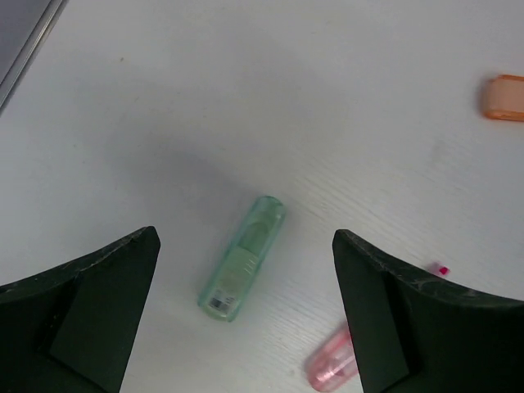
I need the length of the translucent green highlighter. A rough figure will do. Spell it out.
nine centimetres
